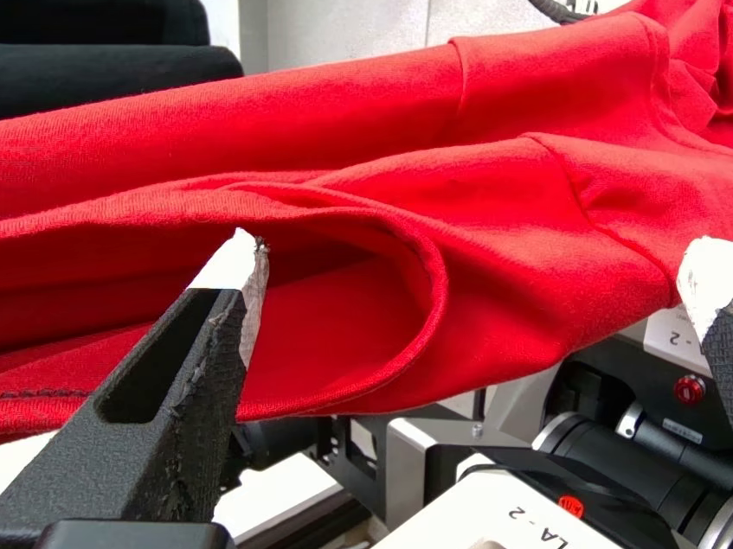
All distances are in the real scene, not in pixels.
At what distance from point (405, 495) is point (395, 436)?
6.0 cm

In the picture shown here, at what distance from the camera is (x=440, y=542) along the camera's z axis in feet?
1.311

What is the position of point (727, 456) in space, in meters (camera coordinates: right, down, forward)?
(0.362, 0.183, 0.520)

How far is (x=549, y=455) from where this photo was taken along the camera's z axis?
0.481m

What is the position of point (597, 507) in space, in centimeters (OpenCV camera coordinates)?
(18.0, 18.2, 41.7)

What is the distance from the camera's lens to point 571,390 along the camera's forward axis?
667 millimetres

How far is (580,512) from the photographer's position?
414 mm

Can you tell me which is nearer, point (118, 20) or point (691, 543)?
point (691, 543)

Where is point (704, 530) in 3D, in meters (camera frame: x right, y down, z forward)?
(0.270, 0.205, 0.414)

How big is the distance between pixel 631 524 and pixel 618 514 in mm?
12

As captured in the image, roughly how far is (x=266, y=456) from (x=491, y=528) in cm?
28.4

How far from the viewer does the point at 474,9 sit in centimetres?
96.2

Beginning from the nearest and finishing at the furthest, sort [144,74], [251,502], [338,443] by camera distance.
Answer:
[144,74] → [338,443] → [251,502]

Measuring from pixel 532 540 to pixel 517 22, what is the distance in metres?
0.800

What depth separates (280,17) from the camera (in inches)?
56.56

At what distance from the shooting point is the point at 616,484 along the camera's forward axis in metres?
0.446

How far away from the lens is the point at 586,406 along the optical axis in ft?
2.148

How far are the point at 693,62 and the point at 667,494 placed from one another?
34.2cm

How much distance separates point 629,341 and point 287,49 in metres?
1.181

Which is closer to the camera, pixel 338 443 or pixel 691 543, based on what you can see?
pixel 691 543

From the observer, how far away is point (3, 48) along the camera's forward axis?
0.483m

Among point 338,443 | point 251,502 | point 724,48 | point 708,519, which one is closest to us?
point 724,48
